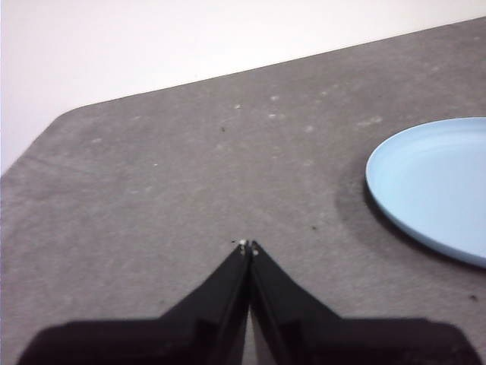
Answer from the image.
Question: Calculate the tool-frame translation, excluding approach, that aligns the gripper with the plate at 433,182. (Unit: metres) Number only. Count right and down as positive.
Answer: [0.171, 0.041]

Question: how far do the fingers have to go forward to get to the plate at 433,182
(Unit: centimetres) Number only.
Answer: 18.6

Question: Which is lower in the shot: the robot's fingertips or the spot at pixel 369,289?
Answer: the spot at pixel 369,289

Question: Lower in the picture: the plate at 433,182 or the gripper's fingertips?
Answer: the gripper's fingertips

